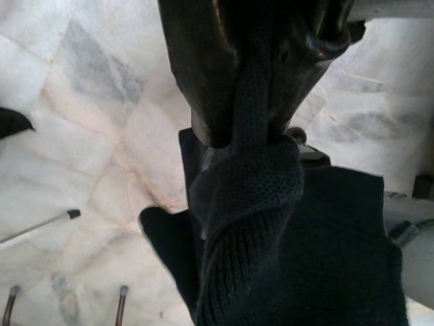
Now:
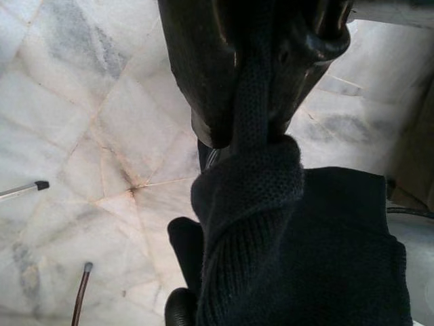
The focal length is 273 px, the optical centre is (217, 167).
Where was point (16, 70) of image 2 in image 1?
[43, 107]
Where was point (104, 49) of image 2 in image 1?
[122, 77]
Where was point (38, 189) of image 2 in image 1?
[71, 218]
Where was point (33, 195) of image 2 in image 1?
[66, 224]
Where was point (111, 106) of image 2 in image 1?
[133, 131]
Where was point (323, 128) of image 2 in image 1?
[347, 128]
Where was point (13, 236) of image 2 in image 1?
[51, 265]
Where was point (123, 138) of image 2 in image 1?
[146, 160]
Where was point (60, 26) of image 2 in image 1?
[79, 61]
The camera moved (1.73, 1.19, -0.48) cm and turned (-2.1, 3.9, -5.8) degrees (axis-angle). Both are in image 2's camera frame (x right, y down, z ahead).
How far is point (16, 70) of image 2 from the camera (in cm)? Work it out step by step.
Same point in image 1: (43, 107)
Lens distortion: small
Without the rotation = (43, 107) rotated by (2.1, -3.9, 5.8) degrees = (22, 74)
Parallax in x = 22 − 16 = 6 px, too small to triangulate
Depth ≈ 72.5 cm
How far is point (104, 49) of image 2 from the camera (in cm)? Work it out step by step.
Same point in image 1: (122, 77)
Lens distortion: small
Without the rotation = (122, 77) rotated by (2.1, -3.9, 5.8) degrees = (110, 53)
Parallax in x = 110 − 104 = 6 px, too small to triangulate
Depth ≈ 71.6 cm
